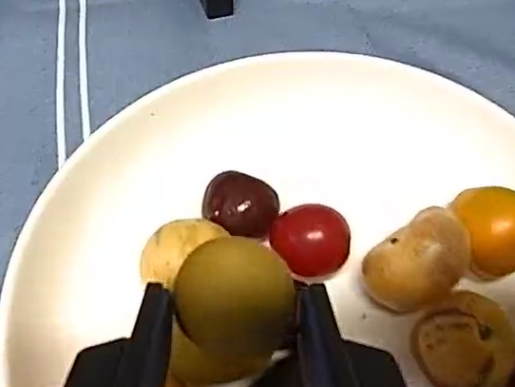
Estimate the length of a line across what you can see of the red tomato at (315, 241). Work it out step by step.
Real size ~ 3.0 cm
Endpoints: (288, 209), (338, 269)
Size in the image = sqrt((338 - 288)**2 + (269 - 209)**2) = 78 px
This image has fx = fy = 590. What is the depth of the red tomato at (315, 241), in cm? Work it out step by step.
Distance = focal length * real size / size in the image = 590 * 3.0 / 78 = 22.7 cm
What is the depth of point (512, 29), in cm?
32.1
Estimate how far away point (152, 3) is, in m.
0.349
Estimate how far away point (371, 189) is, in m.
0.258
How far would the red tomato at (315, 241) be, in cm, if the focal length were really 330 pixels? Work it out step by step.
Distance = focal length * real size / size in the image = 330 * 3.0 / 78 = 12.7 cm
